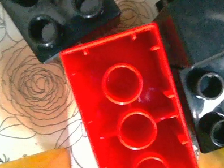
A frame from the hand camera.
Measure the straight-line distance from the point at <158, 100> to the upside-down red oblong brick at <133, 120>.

1.1 cm

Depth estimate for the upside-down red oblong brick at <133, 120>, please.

7.3 cm

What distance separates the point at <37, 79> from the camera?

9.3 cm

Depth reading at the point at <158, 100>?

7.4 cm

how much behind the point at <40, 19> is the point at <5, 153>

2.7 cm

